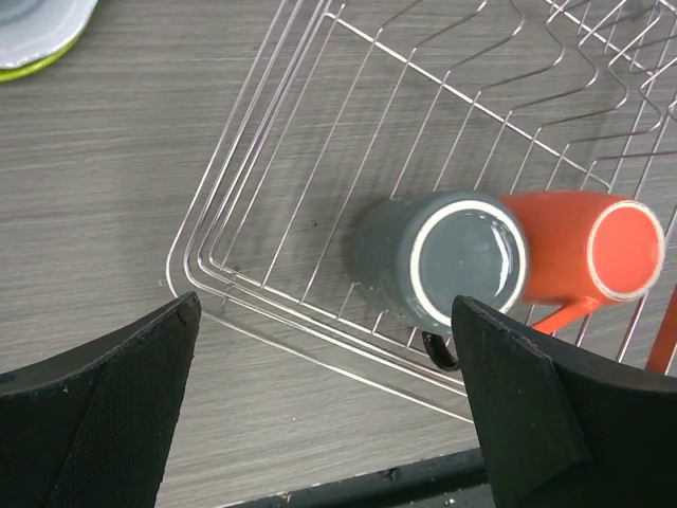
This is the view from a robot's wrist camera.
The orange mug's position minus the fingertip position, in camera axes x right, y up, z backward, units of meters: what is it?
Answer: (0.143, 0.026, -0.075)
